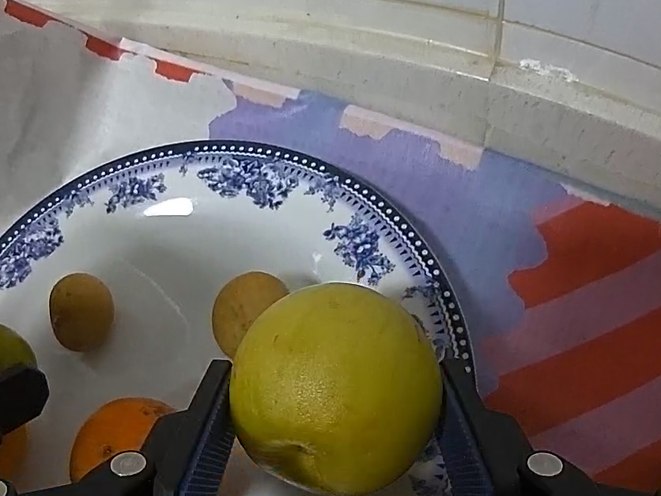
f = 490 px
Which side of centre, right or left, is the only one the small oval orange fruit seen at (119, 425) is present in?
Answer: Left.
A box must be placed so both the small oval orange fruit seen at (119, 425) and the large yellow-green fruit seen at (334, 375) are to its right in the image. Which one should it sit just beside, the small oval orange fruit seen at (119, 425) or the large yellow-green fruit seen at (334, 375)?
Answer: The small oval orange fruit.
